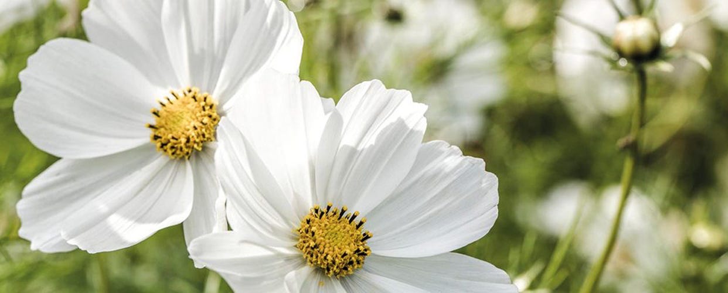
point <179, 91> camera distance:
27.1 cm.
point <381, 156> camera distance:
24.8 cm.
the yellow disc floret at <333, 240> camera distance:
25.0 cm.
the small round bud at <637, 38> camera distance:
28.8 cm.
